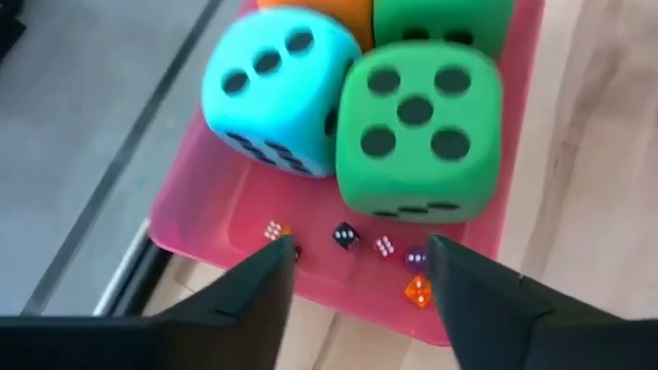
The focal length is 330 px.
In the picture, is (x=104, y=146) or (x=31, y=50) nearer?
(x=104, y=146)

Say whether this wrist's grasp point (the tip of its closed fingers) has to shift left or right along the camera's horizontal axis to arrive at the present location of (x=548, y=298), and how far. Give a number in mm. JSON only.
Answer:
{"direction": "right", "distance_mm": 32}

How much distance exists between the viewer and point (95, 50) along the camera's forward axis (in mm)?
1715

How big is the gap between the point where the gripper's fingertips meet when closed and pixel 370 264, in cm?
11.6

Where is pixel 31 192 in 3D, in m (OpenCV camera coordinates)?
(-1.381, 0.020, 1.514)

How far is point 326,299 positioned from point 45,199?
1.798m

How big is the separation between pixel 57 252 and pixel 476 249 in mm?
1709

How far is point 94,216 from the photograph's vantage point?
1382 millimetres

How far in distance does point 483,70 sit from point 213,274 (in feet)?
0.716

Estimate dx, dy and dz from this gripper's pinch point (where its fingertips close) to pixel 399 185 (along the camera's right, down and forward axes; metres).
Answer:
(0.021, -0.020, 0.044)

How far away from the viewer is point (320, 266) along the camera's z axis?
22.7 centimetres

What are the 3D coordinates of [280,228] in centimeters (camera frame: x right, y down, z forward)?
(-3.7, 2.9, 24.1)

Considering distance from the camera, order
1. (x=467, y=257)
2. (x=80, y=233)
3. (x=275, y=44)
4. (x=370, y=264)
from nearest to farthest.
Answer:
(x=467, y=257), (x=275, y=44), (x=370, y=264), (x=80, y=233)

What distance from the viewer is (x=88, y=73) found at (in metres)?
1.672

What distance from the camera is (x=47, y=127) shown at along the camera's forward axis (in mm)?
1620

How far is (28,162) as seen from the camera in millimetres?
1578

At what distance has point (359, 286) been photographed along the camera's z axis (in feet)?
0.714

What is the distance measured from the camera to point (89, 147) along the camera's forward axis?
151.0 centimetres

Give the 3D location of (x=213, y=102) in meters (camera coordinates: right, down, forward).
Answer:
(-0.068, -0.050, 0.191)

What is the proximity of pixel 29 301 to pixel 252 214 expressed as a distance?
64.50 inches

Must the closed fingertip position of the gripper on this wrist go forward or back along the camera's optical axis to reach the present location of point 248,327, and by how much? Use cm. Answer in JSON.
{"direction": "back", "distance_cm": 4.7}

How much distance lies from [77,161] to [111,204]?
0.332 metres

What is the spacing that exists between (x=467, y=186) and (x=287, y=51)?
11.9cm

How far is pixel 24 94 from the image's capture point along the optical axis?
174.1 cm

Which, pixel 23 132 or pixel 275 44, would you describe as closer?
pixel 275 44

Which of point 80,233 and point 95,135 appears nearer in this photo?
point 80,233

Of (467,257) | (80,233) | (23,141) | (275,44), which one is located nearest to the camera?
(467,257)
